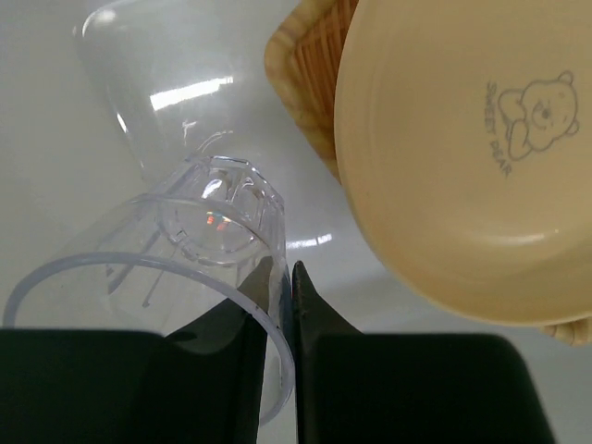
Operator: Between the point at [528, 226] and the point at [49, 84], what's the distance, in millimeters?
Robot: 255 millimeters
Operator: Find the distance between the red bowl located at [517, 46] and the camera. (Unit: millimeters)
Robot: I don't see the red bowl anywhere in the frame.
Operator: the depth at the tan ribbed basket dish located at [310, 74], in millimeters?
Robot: 145 millimeters
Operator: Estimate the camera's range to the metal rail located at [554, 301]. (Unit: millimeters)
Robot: There isn't a metal rail in this view.
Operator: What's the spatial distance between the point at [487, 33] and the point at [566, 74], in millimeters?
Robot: 44 millimeters
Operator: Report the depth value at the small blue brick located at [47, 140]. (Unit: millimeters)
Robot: I don't see a small blue brick.
